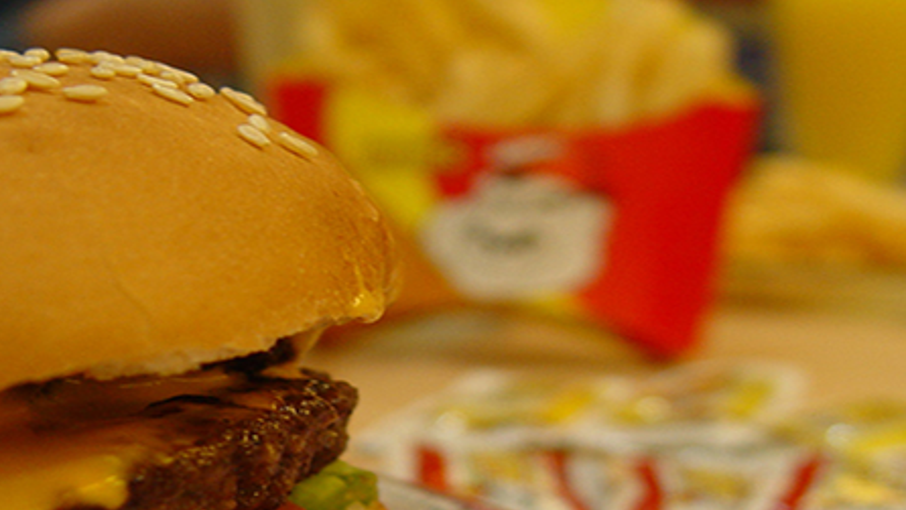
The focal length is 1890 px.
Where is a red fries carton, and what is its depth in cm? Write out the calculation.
Position in the image: (551, 210)
Edge pixels: (275, 112), (718, 242)
Size in the image = sqrt((718 - 275)^2 + (242 - 112)^2) = 462 px
Real size ≈ 12.2 cm
Depth = focal length * real size / size in the image = 1890 * 12.2 / 462 = 49.9 cm
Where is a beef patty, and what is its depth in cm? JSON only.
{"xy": [210, 462], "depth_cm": 23.9}
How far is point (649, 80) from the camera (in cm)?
50.2
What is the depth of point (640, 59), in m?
0.499
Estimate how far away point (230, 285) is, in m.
0.232
